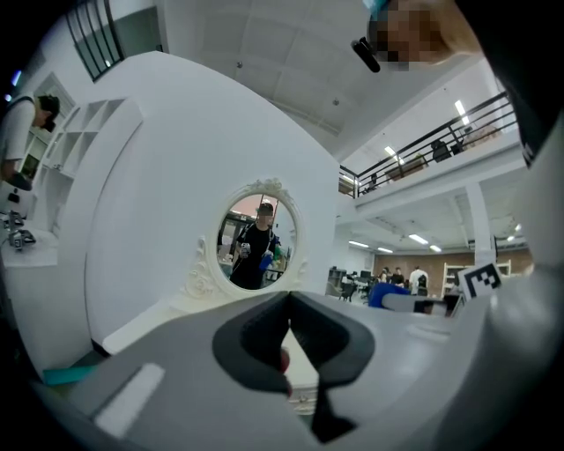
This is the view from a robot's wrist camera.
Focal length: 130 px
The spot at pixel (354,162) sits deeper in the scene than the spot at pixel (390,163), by 6.0 feet.
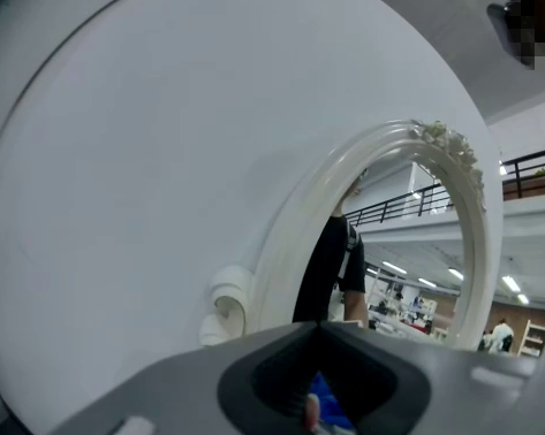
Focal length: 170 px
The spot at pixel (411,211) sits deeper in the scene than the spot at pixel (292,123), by 8.5 feet.
